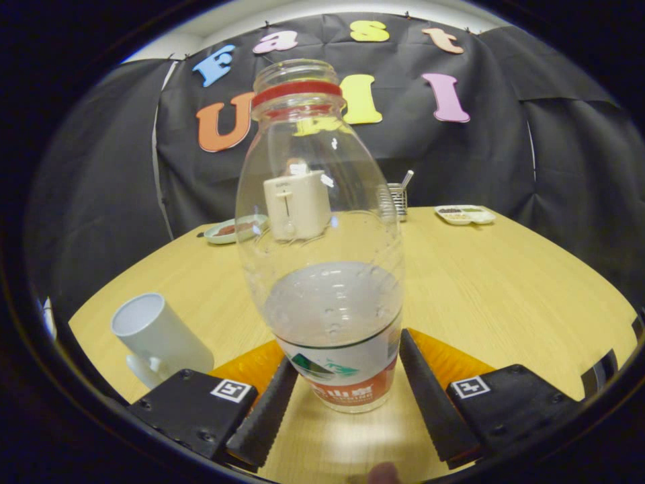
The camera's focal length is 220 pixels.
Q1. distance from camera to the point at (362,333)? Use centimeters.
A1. 7.8

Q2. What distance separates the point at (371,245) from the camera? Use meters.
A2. 0.075

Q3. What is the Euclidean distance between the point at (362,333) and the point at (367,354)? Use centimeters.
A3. 1.6

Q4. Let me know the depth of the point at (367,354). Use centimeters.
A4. 8.3

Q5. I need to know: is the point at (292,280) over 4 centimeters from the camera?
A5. Yes.

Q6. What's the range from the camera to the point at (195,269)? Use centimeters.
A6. 42.8

